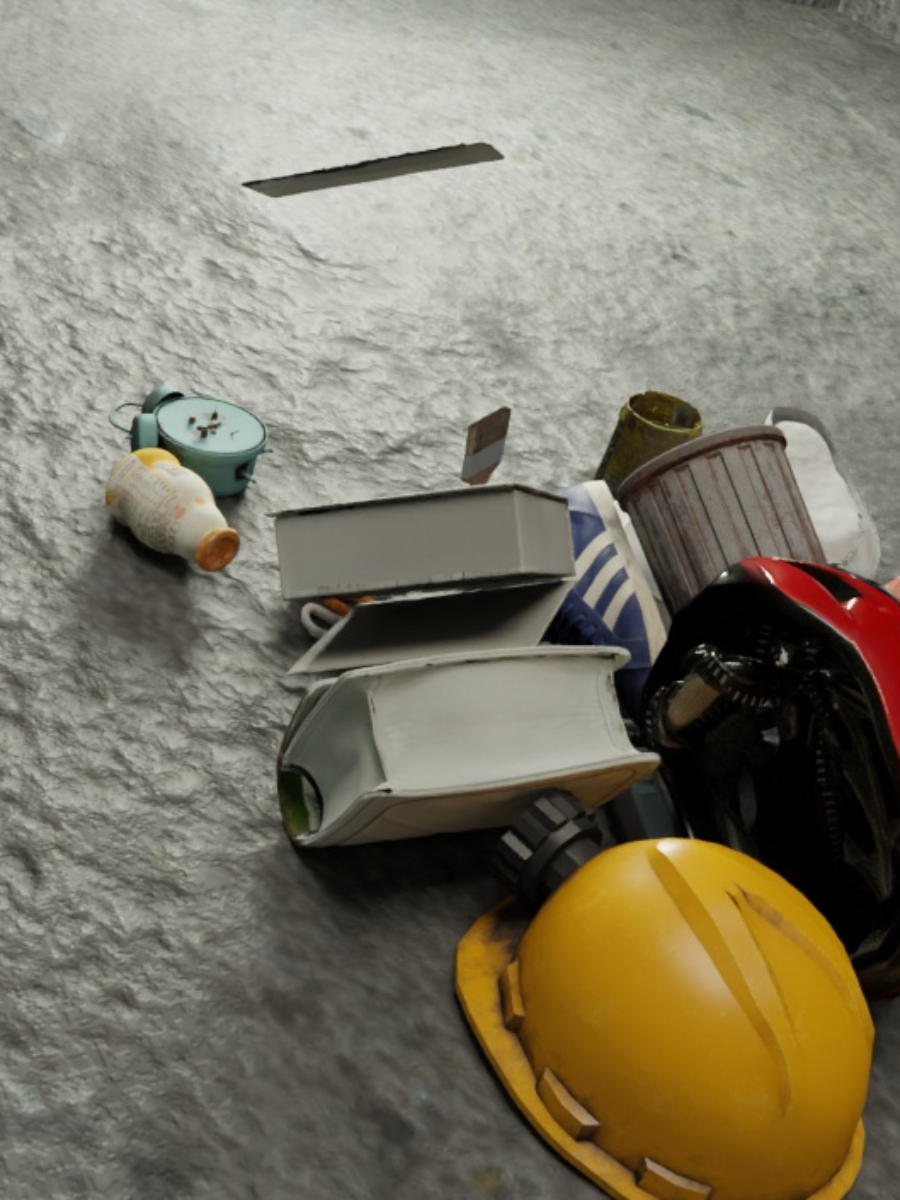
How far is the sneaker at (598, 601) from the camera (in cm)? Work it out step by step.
Edge pixels: (587, 482), (632, 721)
Physical size parallel to the image plane ≈ 17.6 cm
Size in pixels = √((632 - 587)² + (721 - 482)²) = 243 px
Focal length ≈ 1560 px
Distance = focal length · physical size / size in pixels = 1560 · 17.6 / 243 = 113.0 cm
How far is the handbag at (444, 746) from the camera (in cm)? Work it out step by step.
Edge pixels: (279, 807), (659, 758)
Physical size parallel to the image plane ≈ 23.1 cm
Size in pixels = √((659 - 279)² + (807 - 758)²) = 383 px
Distance = focal length · physical size / size in pixels = 1560 · 23.1 / 383 = 94.1 cm
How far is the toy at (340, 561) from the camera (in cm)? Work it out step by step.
Edge pixels: (277, 561), (402, 553)
Physical size parallel to the image plane ≈ 9.3 cm
Size in pixels = √((402 - 277)² + (561 - 553)²) = 125 px
Distance = focal length · physical size / size in pixels = 1560 · 9.3 / 125 = 116.1 cm
